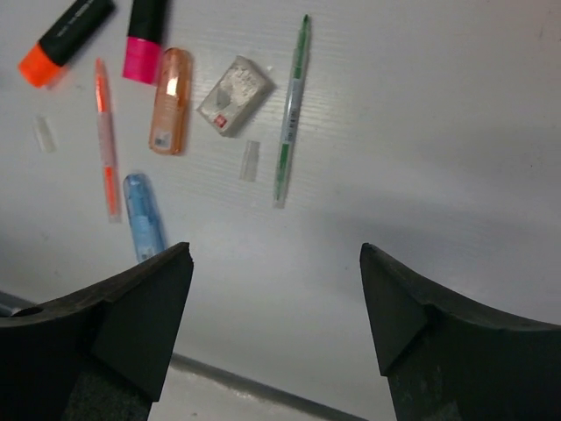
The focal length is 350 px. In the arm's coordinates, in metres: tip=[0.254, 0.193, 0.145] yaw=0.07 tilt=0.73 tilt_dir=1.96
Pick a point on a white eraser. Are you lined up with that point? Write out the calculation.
White eraser: at (238, 94)
Where the gripper would land, going straight down: (326, 203)
Offset right in the image ≈ -0.064 m
Offset up in the image ≈ 0.082 m
Image right, in the arm's axes = (cos(yaw), sin(yaw)) = (cos(0.07), sin(0.07)) = (0.998, 0.070)
Image up, in the arm's axes = (-sin(yaw), cos(yaw)) = (-0.070, 0.998)
Move = offset right × image right + offset up × image up = -0.064 × (0.998, 0.070) + 0.082 × (-0.070, 0.998) = (-0.070, 0.077) m
New position = tip + move = (0.254, 0.193) + (-0.070, 0.077) = (0.184, 0.270) m
Distance to move = √((-0.070)² + 0.077²) = 0.104 m
Lined up (within 0.02 m)? 0.104 ≥ 0.02, so no
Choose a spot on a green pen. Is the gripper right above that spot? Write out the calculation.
Green pen: at (294, 92)
Where the gripper would land, going straight down: (326, 203)
Offset right in the image ≈ -0.025 m
Offset up in the image ≈ 0.084 m
Image right, in the arm's axes = (cos(yaw), sin(yaw)) = (cos(0.07), sin(0.07)) = (0.998, 0.070)
Image up, in the arm's axes = (-sin(yaw), cos(yaw)) = (-0.070, 0.998)
Move = offset right × image right + offset up × image up = -0.025 × (0.998, 0.070) + 0.084 × (-0.070, 0.998) = (-0.031, 0.082) m
New position = tip + move = (0.254, 0.193) + (-0.031, 0.082) = (0.223, 0.275) m
Distance to move = √((-0.031)² + 0.082²) = 0.088 m
Lined up (within 0.02 m)? 0.088 ≥ 0.02, so no
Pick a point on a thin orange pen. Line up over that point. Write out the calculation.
Thin orange pen: at (102, 87)
Where the gripper would land, going straight down: (326, 203)
Offset right in the image ≈ -0.198 m
Offset up in the image ≈ 0.094 m
Image right, in the arm's axes = (cos(yaw), sin(yaw)) = (cos(0.07), sin(0.07)) = (0.998, 0.070)
Image up, in the arm's axes = (-sin(yaw), cos(yaw)) = (-0.070, 0.998)
Move = offset right × image right + offset up × image up = -0.198 × (0.998, 0.070) + 0.094 × (-0.070, 0.998) = (-0.204, 0.080) m
New position = tip + move = (0.254, 0.193) + (-0.204, 0.080) = (0.050, 0.273) m
Distance to move = √((-0.204)² + 0.080²) = 0.219 m
Already lined up (within 0.02 m)? 0.219 ≥ 0.02, so no
